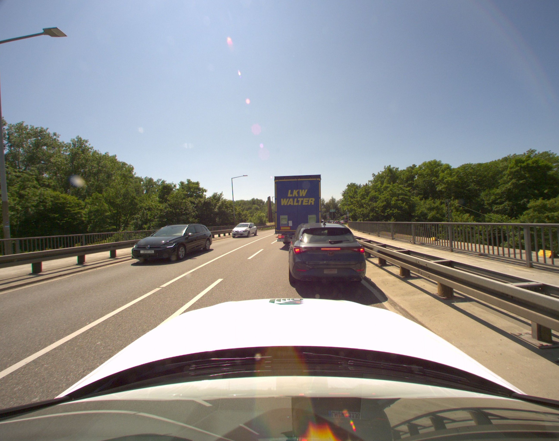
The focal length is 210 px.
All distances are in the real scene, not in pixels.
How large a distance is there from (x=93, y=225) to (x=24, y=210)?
772 centimetres

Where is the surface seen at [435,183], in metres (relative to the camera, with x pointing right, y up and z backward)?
(44.53, 10.30, -61.35)

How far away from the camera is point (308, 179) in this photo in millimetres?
11554

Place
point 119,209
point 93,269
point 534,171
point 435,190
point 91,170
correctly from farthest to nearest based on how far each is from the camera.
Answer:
1. point 435,190
2. point 91,170
3. point 534,171
4. point 119,209
5. point 93,269

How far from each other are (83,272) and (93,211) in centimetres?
3645

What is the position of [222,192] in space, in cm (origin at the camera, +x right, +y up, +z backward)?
(-1081, 470, -3722)

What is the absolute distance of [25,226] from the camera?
3111cm

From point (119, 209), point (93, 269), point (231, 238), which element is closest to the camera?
point (93, 269)

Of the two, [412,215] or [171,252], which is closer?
[171,252]

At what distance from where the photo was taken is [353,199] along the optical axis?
168ft

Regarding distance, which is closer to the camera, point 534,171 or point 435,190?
point 534,171

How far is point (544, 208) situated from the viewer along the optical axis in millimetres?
33715

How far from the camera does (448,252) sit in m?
6.94

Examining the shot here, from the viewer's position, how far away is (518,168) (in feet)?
149

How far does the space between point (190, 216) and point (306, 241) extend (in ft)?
92.9

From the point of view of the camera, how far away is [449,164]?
55436 mm

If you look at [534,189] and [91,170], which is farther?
[91,170]

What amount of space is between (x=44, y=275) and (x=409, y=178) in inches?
2787

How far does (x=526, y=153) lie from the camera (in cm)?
5607

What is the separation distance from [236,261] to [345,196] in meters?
56.2

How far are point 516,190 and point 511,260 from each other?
6396 centimetres

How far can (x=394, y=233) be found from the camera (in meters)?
11.6

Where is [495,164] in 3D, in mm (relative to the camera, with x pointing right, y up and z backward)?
(53472, 13629, -52619)
